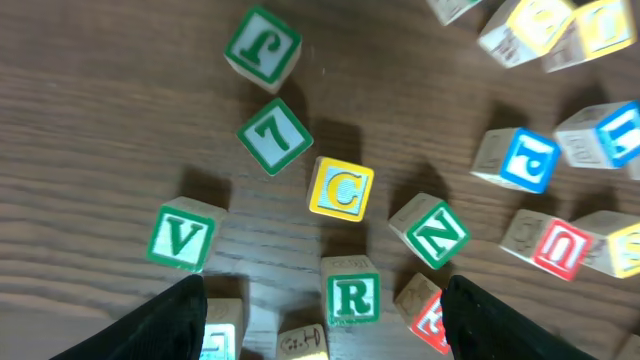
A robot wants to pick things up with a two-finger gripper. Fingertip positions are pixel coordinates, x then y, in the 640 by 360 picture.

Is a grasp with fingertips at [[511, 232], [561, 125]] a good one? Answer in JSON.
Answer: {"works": false, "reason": "slips"}

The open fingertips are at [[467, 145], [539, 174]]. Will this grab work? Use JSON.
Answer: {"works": true}

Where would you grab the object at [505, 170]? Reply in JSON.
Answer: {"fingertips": [[490, 206], [522, 115]]}

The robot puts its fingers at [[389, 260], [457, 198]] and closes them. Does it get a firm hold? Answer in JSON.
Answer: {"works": true}

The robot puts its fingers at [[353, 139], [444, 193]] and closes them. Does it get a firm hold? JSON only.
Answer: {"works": false, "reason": "finger_hits_object"}

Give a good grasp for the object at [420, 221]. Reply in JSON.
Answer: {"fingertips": [[390, 255], [451, 197]]}

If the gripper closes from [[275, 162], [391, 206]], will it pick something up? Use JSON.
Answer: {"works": false, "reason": "blocked"}

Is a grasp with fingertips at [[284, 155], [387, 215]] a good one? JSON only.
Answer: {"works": false, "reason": "blocked"}

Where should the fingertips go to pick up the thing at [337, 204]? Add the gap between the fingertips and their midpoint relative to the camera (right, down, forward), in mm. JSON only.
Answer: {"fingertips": [[298, 236], [371, 133]], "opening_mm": 75, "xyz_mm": [7, 3, 195]}

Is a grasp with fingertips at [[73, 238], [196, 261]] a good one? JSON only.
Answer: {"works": false, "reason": "finger_hits_object"}

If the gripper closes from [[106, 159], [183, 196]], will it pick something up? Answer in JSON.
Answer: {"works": false, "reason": "finger_hits_object"}

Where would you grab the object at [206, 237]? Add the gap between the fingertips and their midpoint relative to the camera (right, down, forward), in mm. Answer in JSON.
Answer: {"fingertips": [[149, 215], [238, 241]], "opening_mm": 53, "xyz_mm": [-75, 28, 189]}

